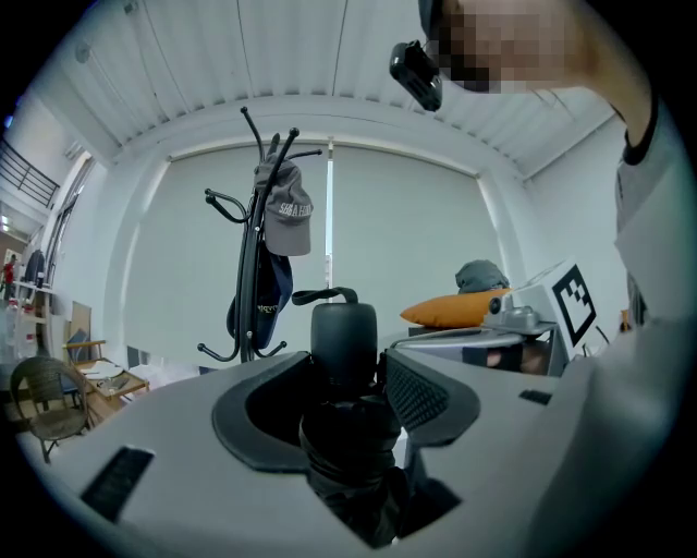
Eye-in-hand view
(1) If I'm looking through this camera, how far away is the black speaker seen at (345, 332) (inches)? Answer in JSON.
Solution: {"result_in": 3.5}
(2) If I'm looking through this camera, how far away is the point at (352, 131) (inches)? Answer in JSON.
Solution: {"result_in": 46.0}
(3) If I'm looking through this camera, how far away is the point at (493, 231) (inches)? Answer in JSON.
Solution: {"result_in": 53.8}
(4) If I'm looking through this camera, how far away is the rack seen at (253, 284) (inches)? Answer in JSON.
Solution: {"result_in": 13.5}
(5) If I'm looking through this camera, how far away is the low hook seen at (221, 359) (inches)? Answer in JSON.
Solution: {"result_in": 11.9}
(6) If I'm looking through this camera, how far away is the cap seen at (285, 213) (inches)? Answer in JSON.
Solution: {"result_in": 13.6}
